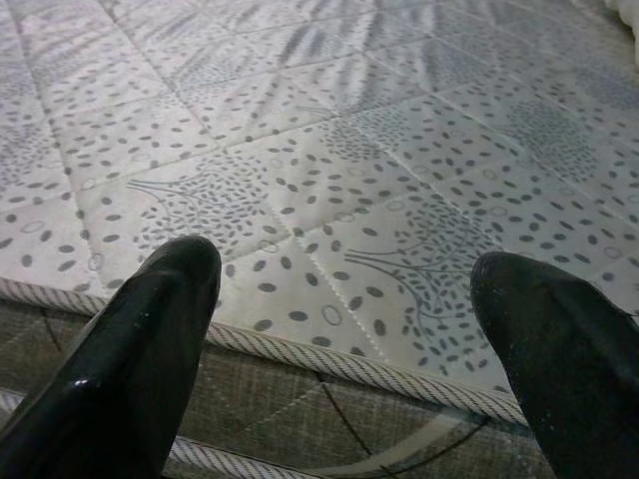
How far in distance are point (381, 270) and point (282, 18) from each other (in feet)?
1.282

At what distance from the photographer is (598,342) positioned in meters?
0.061

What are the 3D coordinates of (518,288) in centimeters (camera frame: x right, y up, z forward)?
(3.9, -1.0, 8.2)

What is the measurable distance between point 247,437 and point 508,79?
0.384 m

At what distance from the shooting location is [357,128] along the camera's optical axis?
12.41 inches

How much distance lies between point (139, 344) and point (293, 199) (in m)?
0.196

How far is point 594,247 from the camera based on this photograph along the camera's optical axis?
238 millimetres

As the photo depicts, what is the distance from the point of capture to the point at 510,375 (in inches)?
3.28

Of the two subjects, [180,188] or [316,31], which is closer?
[180,188]

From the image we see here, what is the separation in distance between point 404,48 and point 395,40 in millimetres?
21

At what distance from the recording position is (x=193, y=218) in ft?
0.783

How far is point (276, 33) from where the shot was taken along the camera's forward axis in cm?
44.6

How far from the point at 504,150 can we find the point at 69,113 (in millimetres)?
337

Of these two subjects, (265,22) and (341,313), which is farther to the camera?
(265,22)

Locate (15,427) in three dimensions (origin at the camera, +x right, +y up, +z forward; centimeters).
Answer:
(-4.0, -2.4, 5.2)

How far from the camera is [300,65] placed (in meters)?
0.392

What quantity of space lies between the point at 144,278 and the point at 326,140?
243 millimetres

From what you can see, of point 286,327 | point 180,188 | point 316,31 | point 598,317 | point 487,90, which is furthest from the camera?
point 316,31

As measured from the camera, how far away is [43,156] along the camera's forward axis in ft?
0.911

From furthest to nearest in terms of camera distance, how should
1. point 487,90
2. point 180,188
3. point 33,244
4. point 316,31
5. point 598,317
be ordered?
point 316,31 > point 487,90 > point 180,188 > point 33,244 > point 598,317

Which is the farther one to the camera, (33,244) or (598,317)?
(33,244)

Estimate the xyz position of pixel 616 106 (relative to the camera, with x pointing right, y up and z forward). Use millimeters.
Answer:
(266, 121, 369)

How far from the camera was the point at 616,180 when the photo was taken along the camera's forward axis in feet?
0.955
